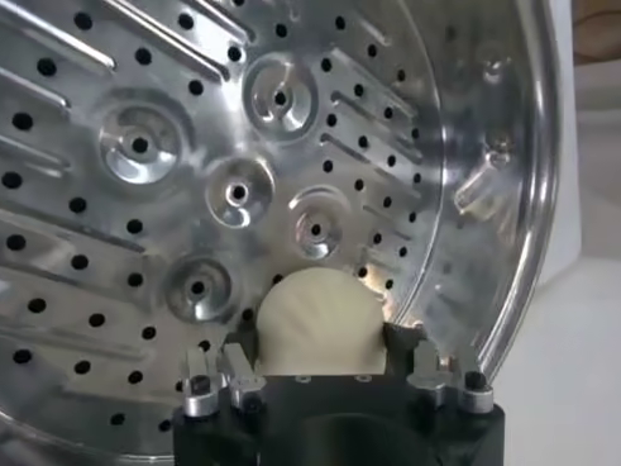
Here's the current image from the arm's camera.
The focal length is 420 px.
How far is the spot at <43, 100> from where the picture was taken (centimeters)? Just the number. 16.1
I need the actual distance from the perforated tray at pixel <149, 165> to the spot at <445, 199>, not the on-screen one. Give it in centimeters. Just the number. 18.1
